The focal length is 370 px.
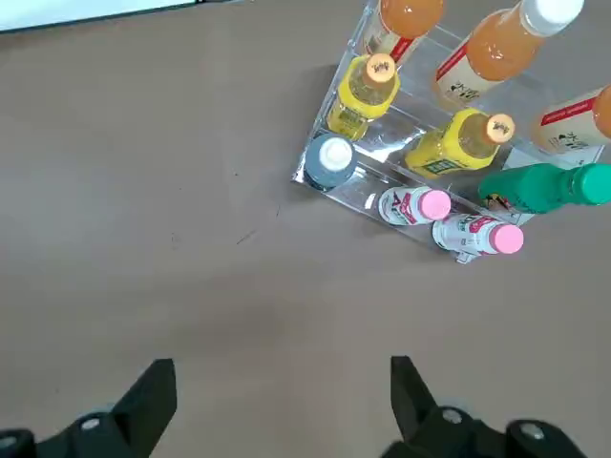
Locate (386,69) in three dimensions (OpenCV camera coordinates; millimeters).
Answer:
(77, -156, 355)

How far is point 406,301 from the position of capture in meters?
0.691

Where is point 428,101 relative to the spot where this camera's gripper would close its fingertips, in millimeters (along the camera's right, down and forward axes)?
(166, -222, 321)

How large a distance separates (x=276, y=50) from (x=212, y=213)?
31.3 cm

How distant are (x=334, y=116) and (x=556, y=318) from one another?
57.9 centimetres

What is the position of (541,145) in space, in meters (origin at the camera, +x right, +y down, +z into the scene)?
(0.303, -0.110, 0.473)

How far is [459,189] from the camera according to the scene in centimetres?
60.8

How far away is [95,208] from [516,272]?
786 mm

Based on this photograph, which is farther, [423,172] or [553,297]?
[553,297]

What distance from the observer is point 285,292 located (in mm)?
681

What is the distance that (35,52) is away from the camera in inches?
25.33

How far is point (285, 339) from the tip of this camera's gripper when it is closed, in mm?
551

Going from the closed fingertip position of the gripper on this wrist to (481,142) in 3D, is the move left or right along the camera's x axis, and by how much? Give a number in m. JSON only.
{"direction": "right", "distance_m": 0.189}

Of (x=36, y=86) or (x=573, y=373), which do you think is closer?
(x=36, y=86)

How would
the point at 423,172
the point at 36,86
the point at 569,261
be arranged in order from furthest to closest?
the point at 569,261 > the point at 36,86 > the point at 423,172

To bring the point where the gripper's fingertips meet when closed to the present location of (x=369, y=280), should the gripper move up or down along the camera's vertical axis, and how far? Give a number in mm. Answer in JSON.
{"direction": "down", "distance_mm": 37}

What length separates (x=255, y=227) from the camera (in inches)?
26.48

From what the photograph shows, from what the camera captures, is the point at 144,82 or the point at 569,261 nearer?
the point at 144,82

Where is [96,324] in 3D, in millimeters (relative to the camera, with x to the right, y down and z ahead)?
(-384, 173, 672)

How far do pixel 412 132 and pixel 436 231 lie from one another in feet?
0.613

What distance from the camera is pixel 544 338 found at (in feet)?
2.306

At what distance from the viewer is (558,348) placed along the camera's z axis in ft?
2.311

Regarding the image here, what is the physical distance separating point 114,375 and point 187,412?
0.152m

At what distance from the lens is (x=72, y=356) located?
0.673 meters

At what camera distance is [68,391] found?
67.6 cm

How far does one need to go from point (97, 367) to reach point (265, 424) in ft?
1.077

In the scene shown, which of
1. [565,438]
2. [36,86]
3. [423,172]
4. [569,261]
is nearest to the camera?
[565,438]
